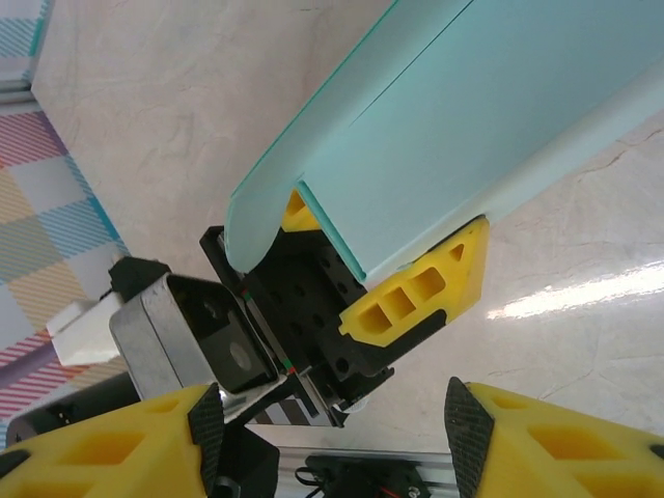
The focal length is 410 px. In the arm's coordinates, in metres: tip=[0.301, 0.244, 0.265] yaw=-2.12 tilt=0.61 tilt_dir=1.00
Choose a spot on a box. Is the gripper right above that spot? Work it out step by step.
Box: at (467, 125)
Where the gripper would land: (442, 281)
Offset right in the picture ≈ 0.008 m
Offset up in the picture ≈ 0.056 m
Picture right, in the arm's axes = (cos(yaw), sin(yaw)) = (cos(-2.12), sin(-2.12)) = (-0.522, -0.853)
Picture up, in the arm's axes = (-sin(yaw), cos(yaw)) = (0.853, -0.522)
Move = offset right · picture right + offset up · picture up = 0.008 · (-0.522, -0.853) + 0.056 · (0.853, -0.522) = (0.044, -0.036) m
Target = tip + move = (0.301, 0.244) + (0.044, -0.036) = (0.345, 0.208) m
Length of the move = √(0.044² + (-0.036)²) = 0.057 m
Lined up (within 0.02 m)? 0.057 ≥ 0.02, so no
